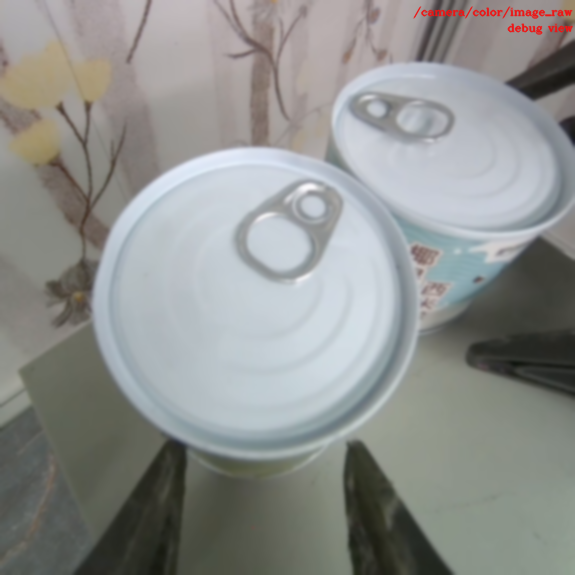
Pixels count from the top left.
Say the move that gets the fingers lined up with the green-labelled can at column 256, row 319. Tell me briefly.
Move 0.0 inches left and 1.5 inches up.
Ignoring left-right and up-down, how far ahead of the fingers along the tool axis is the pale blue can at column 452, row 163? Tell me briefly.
Looks like 1.9 inches.
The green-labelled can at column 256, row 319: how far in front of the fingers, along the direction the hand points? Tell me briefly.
About 0.2 inches along the axis.
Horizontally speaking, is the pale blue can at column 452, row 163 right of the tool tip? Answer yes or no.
Yes
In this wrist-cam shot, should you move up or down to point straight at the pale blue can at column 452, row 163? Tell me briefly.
Up, in its own frame.
